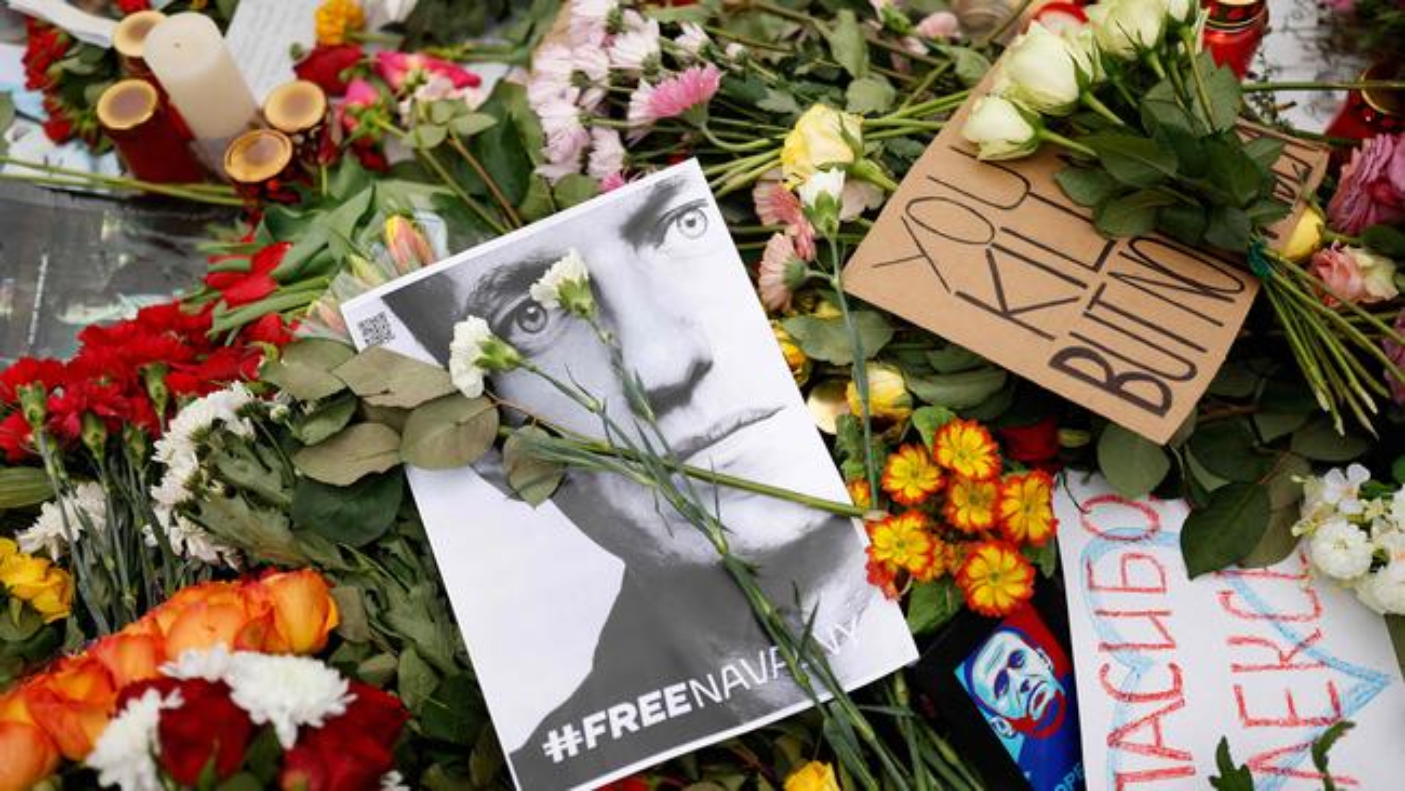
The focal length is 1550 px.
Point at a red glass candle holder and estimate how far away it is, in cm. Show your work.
Location: (148, 135)
Edges: (109, 89), (186, 180)
Size in pixels = √((186 - 109)² + (180 - 89)²) = 119 px
True size ≈ 7.5 cm
Depth = focal length × true size / size in pixels = 1550 × 7.5 / 119 = 97.7 cm
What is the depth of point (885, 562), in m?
0.692
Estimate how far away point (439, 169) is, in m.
0.875
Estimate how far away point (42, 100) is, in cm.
103.9
